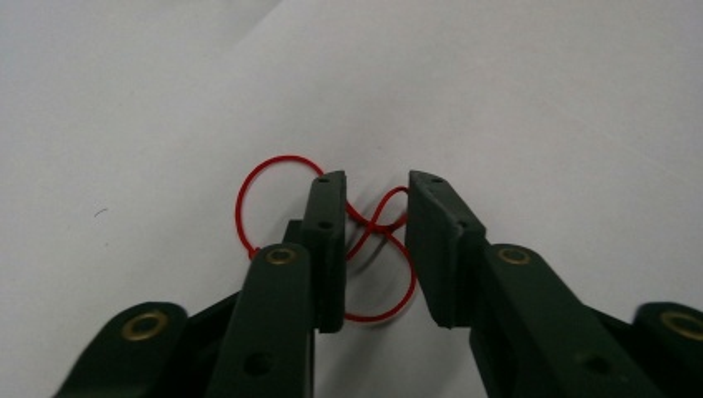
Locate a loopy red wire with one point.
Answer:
(271,161)

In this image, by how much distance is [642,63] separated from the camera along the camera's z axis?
12.7 centimetres

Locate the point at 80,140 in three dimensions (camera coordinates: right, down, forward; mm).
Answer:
(-95, -21, 125)

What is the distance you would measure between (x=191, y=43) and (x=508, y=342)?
0.143 m

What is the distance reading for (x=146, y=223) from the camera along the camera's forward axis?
11.6 centimetres

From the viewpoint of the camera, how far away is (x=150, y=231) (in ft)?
0.377

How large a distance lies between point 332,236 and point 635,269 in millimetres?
94

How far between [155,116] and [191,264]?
0.183 feet

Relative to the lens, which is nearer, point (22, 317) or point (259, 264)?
point (259, 264)

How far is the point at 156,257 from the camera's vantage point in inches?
4.42

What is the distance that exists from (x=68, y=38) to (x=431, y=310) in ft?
0.540

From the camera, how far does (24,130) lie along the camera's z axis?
0.126 metres

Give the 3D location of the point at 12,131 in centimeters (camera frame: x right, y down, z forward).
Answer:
(-11.9, -2.4, 12.6)

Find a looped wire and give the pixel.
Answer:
(377,249)

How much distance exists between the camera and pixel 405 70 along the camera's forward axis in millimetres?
130

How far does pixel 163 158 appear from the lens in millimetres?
122

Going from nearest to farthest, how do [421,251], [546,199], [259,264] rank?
[259,264], [421,251], [546,199]

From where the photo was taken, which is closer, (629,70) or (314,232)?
(314,232)

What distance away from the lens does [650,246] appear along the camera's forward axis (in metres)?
0.107
